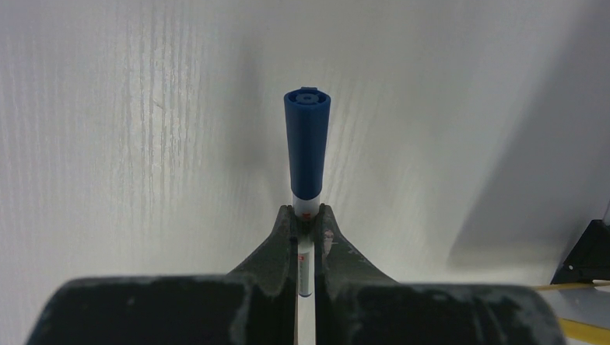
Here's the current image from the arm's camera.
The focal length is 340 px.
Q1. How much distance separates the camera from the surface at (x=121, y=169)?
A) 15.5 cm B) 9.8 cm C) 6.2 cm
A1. A)

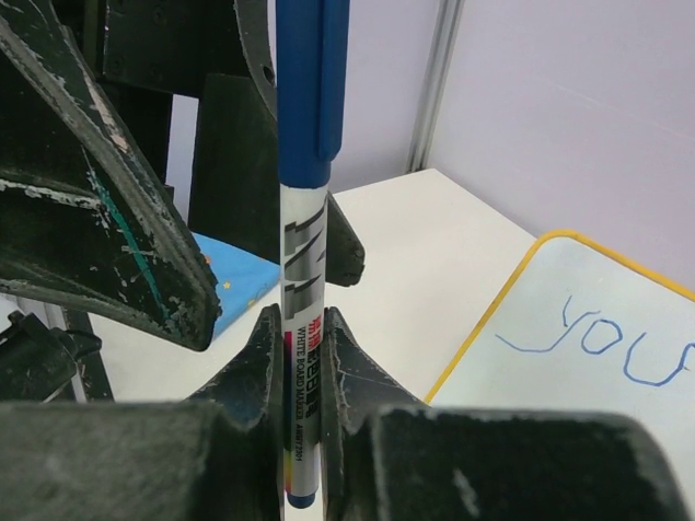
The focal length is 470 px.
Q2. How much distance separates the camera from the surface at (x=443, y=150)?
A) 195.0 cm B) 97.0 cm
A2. B)

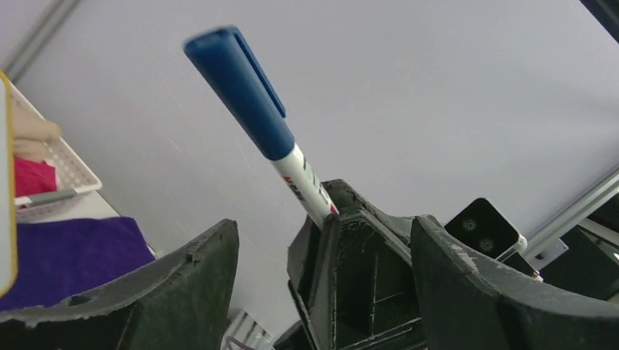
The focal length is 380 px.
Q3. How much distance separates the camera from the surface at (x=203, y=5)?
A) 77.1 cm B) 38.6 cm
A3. A)

